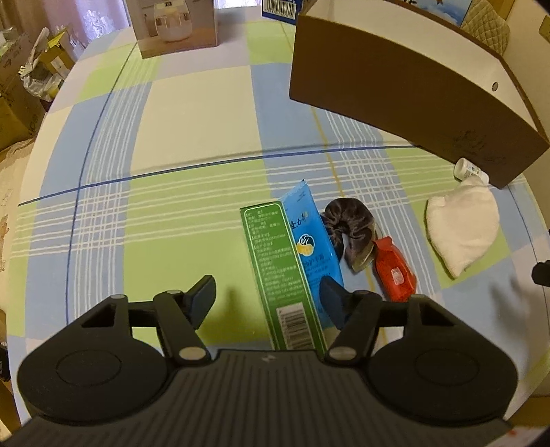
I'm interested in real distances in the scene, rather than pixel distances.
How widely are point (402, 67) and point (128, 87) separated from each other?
0.365 metres

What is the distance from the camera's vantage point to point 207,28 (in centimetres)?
31.4

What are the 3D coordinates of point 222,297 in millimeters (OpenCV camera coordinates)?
(-37, 65, 202)

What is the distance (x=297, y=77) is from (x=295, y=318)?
0.253 m

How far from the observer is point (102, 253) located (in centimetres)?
21.2

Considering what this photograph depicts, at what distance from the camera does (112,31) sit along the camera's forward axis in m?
0.940

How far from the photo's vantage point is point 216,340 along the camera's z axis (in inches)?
7.33

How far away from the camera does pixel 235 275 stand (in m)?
0.210

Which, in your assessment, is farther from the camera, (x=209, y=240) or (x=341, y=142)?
(x=341, y=142)

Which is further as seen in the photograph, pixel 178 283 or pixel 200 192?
pixel 200 192

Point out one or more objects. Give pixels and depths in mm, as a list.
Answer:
- blue packet [311,237]: 202 mm
- dark scrunchie [349,224]: 198 mm
- green carton [280,275]: 155 mm
- checked tablecloth [193,113]: 284 mm
- red sachet [394,271]: 185 mm
- grey-white product box [173,25]: 296 mm

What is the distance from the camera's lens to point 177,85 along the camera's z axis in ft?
1.008

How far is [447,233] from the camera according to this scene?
0.677 ft

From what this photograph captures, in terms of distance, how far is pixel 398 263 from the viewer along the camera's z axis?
0.183 m

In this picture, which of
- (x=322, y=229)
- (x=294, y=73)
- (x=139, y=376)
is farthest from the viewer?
(x=294, y=73)

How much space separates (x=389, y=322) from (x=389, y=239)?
0.415ft

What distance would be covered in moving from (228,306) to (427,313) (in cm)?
15.7

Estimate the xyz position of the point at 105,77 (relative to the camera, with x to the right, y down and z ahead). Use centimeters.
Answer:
(-27.8, -24.1, 32.3)
